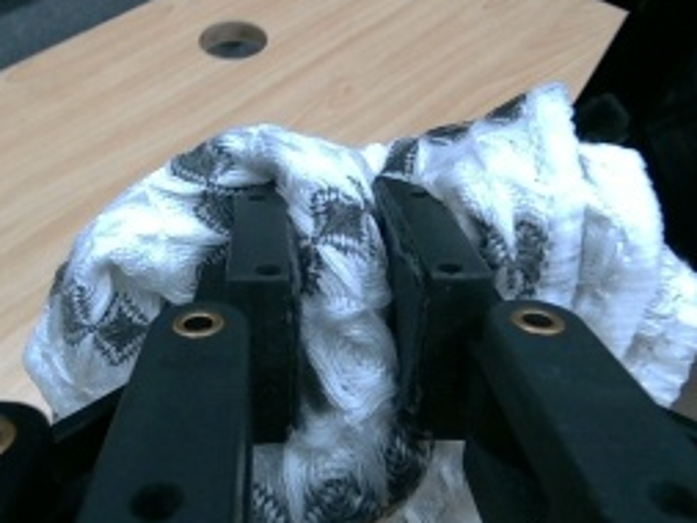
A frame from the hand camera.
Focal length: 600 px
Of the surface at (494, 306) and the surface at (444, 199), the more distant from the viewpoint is the surface at (444, 199).
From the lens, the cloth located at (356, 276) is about 96 mm away.
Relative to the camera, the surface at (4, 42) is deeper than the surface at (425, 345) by 1361 mm.
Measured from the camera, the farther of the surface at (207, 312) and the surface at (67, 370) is the surface at (67, 370).
